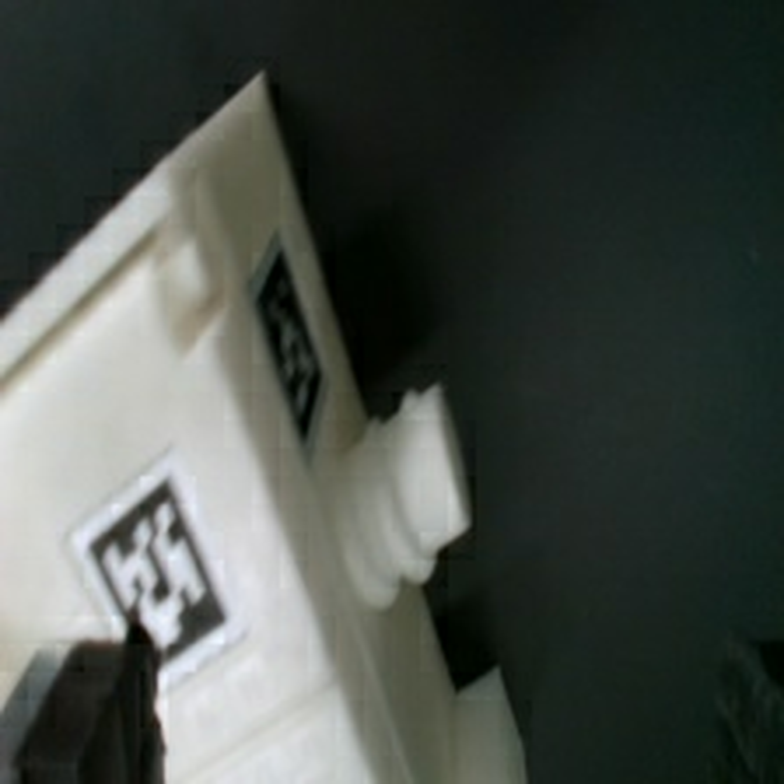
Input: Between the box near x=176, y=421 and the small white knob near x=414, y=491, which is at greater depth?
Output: My answer is the small white knob.
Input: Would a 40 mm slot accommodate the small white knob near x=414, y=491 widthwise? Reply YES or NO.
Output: YES.
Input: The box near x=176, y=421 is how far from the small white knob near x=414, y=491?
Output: They're about 49 mm apart.
